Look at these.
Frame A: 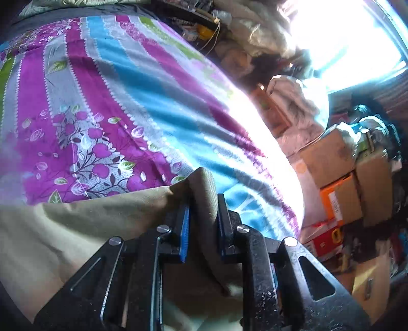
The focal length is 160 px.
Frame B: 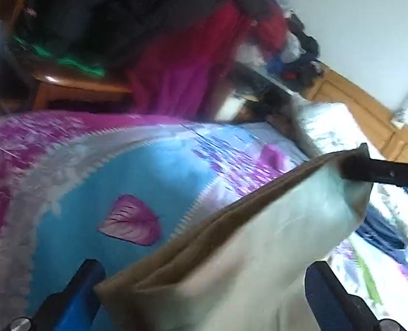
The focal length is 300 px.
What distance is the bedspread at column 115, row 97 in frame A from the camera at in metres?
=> Approximately 0.157 m.
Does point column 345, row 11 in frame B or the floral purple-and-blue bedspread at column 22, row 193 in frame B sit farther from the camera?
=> That would be point column 345, row 11 in frame B.
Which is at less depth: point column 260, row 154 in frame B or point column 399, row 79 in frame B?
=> Point column 260, row 154 in frame B, I think.
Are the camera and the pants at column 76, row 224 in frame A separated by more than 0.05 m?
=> yes
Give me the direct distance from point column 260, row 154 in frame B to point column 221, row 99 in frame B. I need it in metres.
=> Straight line: 0.595 m.
